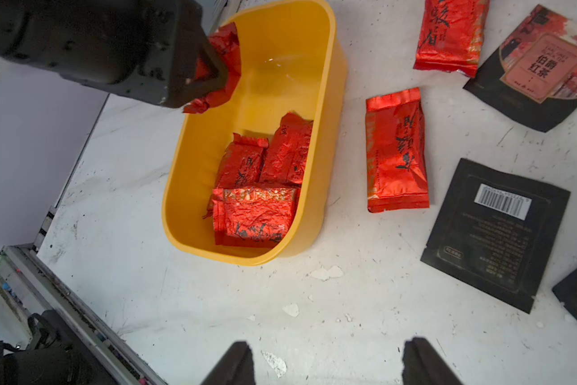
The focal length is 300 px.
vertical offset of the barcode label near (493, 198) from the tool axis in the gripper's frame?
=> 2.7 cm down.
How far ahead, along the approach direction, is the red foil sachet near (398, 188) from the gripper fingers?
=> 17.1 cm.
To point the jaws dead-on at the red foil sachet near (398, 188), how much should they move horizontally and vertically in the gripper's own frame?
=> 6.1 cm to the right, then 3.3 cm down.
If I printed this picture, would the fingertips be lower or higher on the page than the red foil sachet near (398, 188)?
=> Lower.
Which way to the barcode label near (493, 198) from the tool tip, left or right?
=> Right.
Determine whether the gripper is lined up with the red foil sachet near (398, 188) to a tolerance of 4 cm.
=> Nope.
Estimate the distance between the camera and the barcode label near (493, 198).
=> 23.6 cm.
